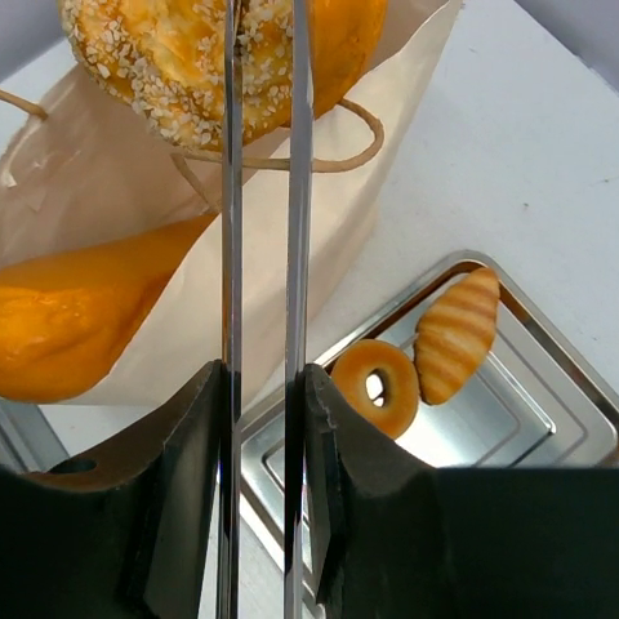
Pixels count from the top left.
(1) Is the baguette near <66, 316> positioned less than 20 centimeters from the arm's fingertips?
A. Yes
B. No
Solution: A
